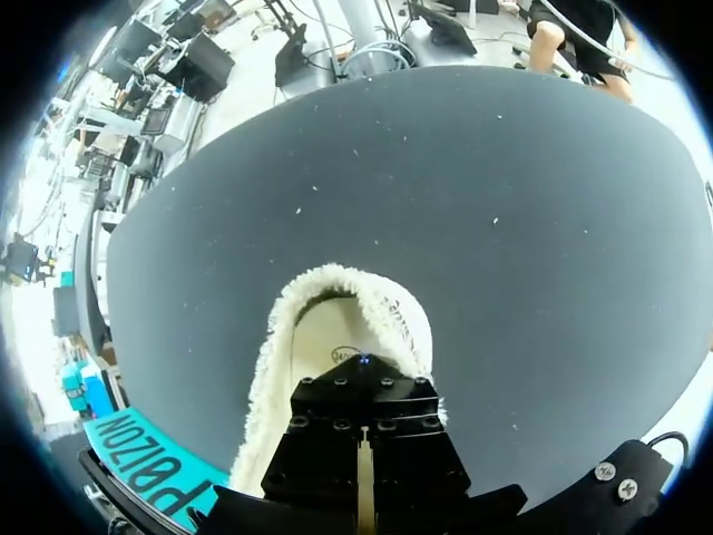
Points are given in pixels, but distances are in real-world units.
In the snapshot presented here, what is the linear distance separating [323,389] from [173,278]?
18.9 cm

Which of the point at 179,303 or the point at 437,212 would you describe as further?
the point at 179,303

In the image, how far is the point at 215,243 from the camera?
155 mm

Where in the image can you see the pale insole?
(334, 339)

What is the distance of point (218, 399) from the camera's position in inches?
6.06

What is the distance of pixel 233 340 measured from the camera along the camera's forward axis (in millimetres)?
149

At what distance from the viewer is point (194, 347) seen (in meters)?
0.16

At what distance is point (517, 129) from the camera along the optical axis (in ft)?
0.37

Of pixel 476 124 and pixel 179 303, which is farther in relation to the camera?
pixel 179 303

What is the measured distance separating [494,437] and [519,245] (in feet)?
0.41

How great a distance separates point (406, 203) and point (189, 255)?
0.18 meters

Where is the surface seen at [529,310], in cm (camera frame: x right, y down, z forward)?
(9.7, 2.1, 11.2)

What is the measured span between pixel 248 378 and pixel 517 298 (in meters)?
0.19

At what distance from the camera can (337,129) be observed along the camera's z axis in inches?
5.39

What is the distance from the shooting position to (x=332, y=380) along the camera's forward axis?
83 millimetres

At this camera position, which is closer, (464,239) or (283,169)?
(464,239)

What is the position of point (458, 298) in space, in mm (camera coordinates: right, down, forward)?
(52, 13, 121)

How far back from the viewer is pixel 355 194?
0.437 feet
